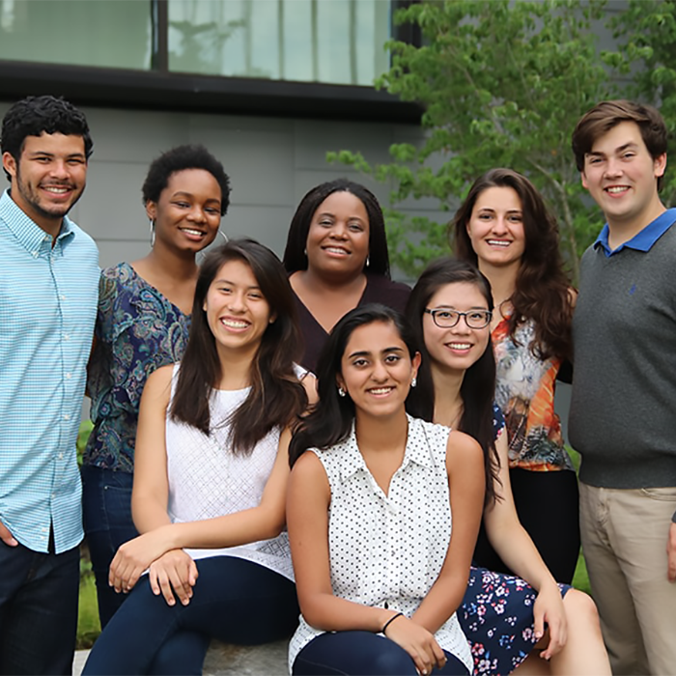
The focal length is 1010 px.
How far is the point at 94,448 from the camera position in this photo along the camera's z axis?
3.75 m

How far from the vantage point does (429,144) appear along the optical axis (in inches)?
273

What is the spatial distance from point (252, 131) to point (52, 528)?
486 cm

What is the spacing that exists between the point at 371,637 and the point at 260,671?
51cm

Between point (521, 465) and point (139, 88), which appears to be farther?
point (139, 88)

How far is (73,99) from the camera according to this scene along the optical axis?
7234 millimetres

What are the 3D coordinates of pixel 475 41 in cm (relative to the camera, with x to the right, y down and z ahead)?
(90, -194, 655)

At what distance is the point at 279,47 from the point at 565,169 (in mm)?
2441

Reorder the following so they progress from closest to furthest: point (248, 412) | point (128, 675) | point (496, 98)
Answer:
point (128, 675) → point (248, 412) → point (496, 98)

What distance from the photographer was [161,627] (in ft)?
10.0

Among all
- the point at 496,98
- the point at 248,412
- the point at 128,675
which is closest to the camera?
the point at 128,675

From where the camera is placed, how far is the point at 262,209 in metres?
7.77

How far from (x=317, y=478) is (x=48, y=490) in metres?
0.93

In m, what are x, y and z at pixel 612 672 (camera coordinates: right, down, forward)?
(1.08, 1.31, 3.95)

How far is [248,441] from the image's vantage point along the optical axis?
346 centimetres

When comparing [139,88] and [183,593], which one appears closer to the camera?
[183,593]

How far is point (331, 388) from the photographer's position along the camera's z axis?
340 centimetres

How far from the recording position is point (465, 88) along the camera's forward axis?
6.52 m

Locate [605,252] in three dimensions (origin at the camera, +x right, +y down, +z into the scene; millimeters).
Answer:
(1007, -322, 3789)

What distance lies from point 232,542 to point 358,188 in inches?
69.2

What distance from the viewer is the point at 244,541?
330 centimetres

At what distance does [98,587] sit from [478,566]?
141 cm

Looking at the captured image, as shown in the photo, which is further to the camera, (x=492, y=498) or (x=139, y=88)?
(x=139, y=88)
